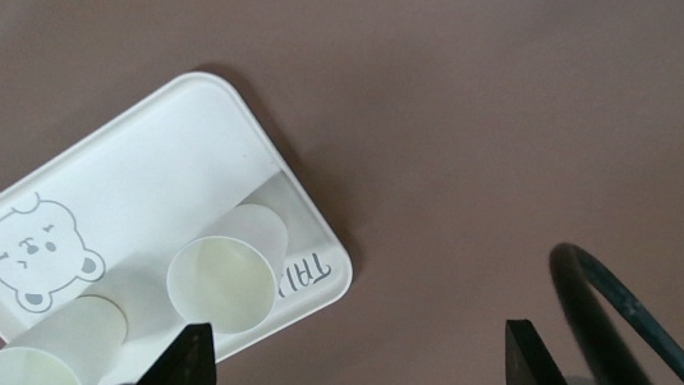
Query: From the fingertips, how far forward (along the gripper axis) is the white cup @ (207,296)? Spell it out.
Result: Seven inches.
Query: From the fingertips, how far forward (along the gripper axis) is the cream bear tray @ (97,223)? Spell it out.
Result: Ten inches.
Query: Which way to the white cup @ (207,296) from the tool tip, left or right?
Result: Left.
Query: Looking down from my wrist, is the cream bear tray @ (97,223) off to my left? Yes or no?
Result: Yes.
